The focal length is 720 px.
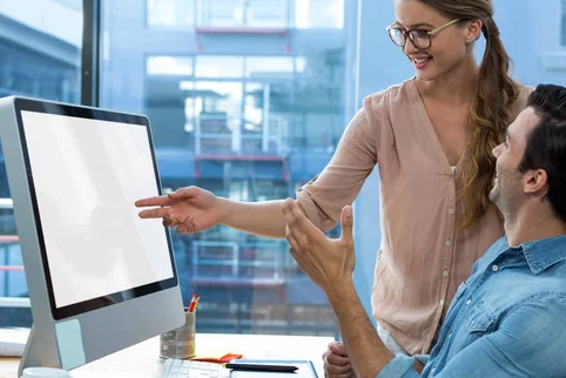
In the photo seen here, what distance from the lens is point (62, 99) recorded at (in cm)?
332

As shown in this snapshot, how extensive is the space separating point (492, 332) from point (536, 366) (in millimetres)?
104

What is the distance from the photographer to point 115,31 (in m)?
3.29

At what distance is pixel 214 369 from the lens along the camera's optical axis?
1.59 meters

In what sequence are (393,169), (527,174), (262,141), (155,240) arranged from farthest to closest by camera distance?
(262,141) > (393,169) > (155,240) > (527,174)

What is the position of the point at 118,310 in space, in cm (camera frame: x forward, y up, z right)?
(140, -23, -32)

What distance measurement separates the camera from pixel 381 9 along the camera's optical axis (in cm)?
315

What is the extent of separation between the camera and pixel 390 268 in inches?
76.7

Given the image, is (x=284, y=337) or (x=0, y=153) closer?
(x=284, y=337)

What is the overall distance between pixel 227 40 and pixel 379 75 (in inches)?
28.0

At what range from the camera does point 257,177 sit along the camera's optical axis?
10.9ft

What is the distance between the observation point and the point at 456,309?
1497 mm

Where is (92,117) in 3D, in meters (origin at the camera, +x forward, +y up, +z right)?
(1.46, 0.14, -0.38)

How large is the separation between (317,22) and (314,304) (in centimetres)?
128

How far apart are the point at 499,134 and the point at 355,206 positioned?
142 centimetres

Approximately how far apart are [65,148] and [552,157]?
0.89 metres

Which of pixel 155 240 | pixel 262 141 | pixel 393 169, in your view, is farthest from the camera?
pixel 262 141

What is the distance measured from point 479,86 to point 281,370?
89cm

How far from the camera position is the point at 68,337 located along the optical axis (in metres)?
1.25

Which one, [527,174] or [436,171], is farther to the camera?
[436,171]

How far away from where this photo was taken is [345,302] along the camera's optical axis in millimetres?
1270

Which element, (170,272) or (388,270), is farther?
(388,270)

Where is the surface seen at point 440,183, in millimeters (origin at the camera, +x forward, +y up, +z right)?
(1837, 14, 404)
